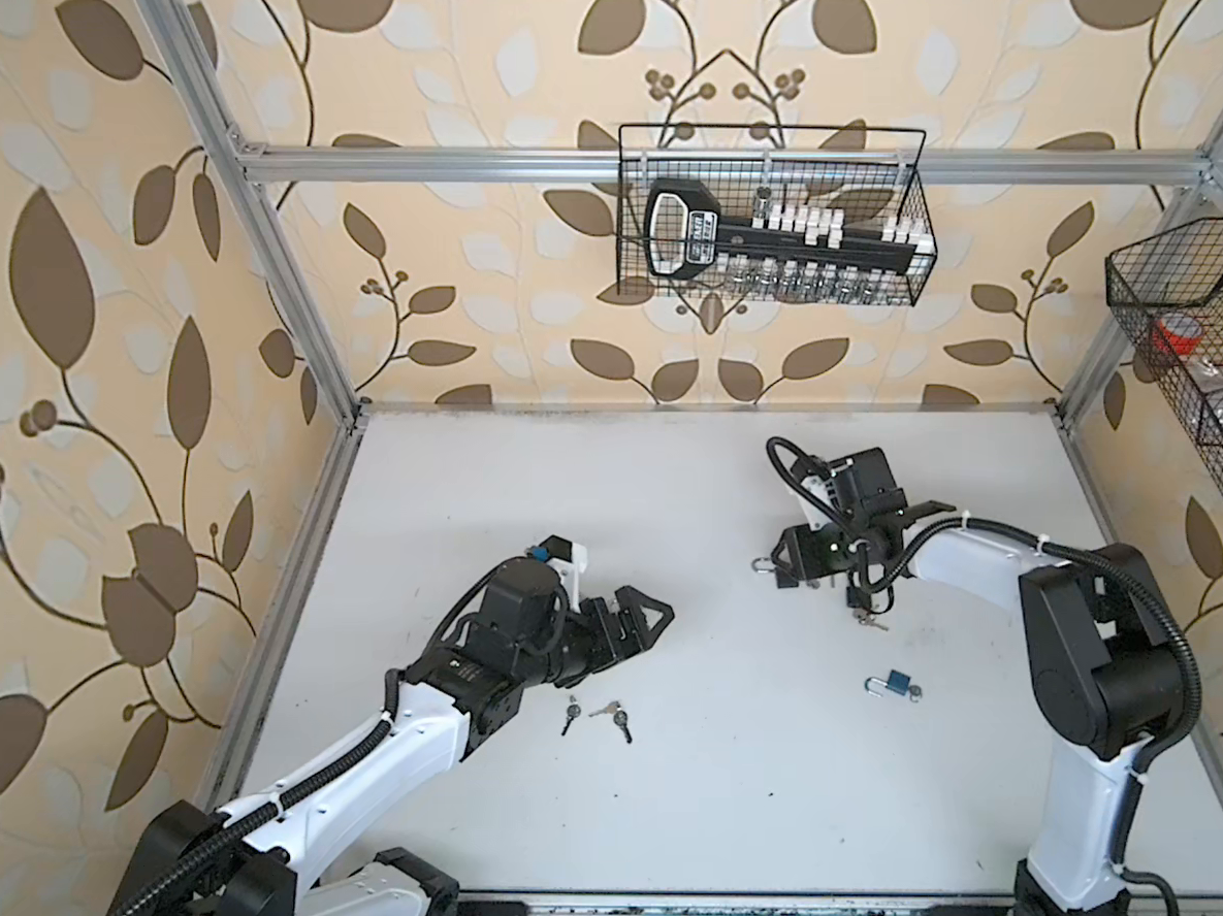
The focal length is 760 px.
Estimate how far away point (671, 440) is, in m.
1.226
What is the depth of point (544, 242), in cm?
103.5
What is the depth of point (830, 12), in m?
0.823
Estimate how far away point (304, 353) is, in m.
1.157
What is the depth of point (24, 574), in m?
0.653
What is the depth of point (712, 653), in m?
0.972
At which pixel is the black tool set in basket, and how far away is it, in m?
(686, 232), 0.860 m
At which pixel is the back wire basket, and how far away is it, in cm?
(765, 215), 83.5 cm
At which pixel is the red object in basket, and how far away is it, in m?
(1173, 331), 0.888 m
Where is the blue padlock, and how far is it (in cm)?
(893, 684), 92.9 cm
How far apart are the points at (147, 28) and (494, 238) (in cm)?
42.0
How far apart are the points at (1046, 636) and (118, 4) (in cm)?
104.5
